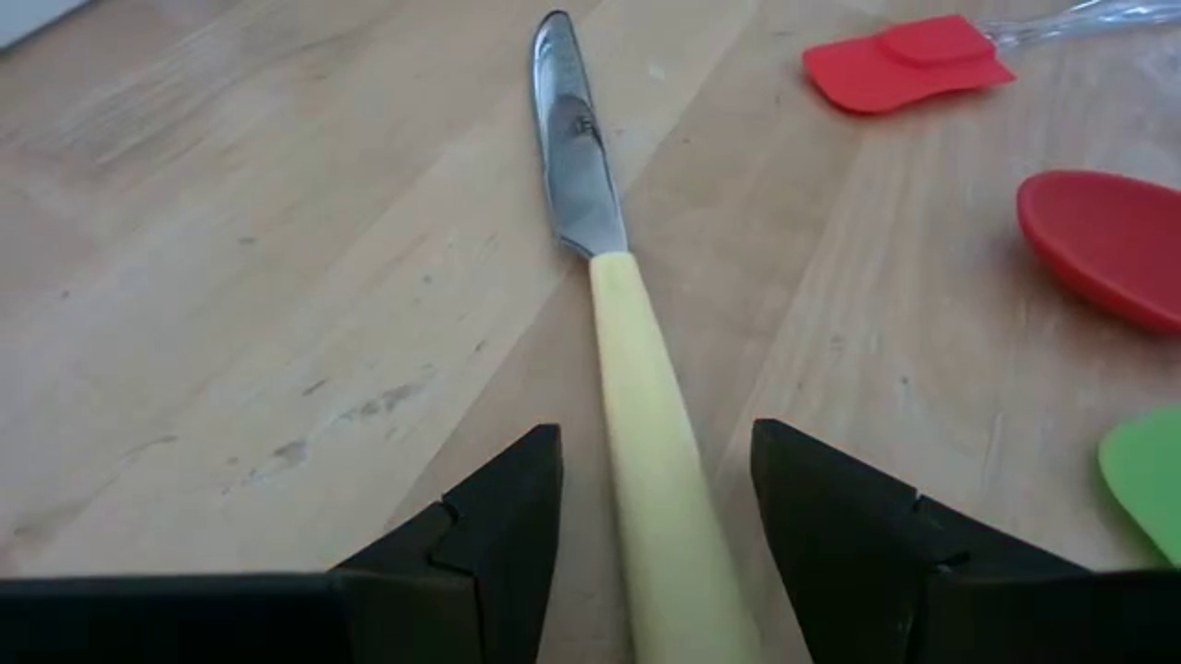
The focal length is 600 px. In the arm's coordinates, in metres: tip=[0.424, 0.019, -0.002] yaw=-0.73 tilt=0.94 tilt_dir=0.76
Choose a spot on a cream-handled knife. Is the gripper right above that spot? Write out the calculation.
Cream-handled knife: pixel (628, 369)
Where the gripper would land: (650, 441)
Offset right in the image ≈ -0.004 m
Offset up in the image ≈ 0.013 m
Image right, in the arm's axes = (cos(yaw), sin(yaw)) = (cos(-0.73), sin(-0.73)) = (0.745, -0.667)
Image up, in the arm's axes = (-sin(yaw), cos(yaw)) = (0.667, 0.745)
Move = offset right · image right + offset up · image up = -0.004 · (0.745, -0.667) + 0.013 · (0.667, 0.745) = (0.006, 0.012) m
Target = tip + move = (0.424, 0.019) + (0.006, 0.012) = (0.430, 0.031) m
Length of the move = √(0.006² + 0.012²) = 0.013 m
Lined up (within 0.02 m)? 0.013 < 0.02, so yes
